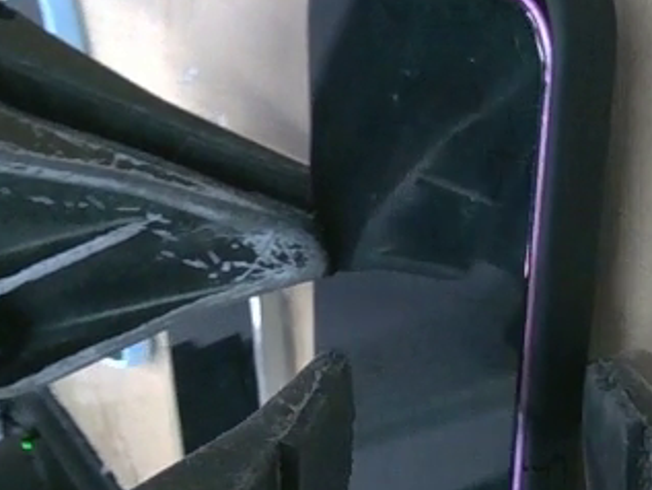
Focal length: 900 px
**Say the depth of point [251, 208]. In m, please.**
0.179 m.

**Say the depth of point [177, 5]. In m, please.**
0.272 m.

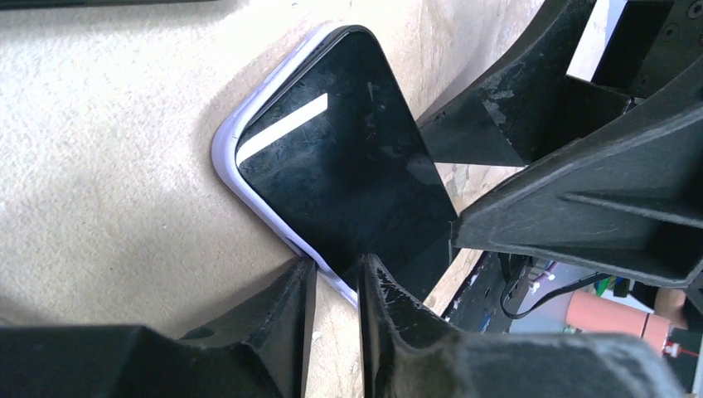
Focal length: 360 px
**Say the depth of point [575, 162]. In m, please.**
0.107 m.

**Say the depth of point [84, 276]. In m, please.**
0.094 m.

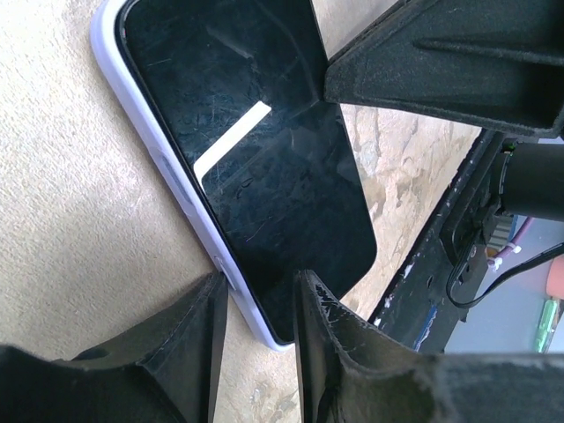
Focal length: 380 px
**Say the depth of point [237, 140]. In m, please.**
0.132 m.

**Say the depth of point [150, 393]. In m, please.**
0.061 m.

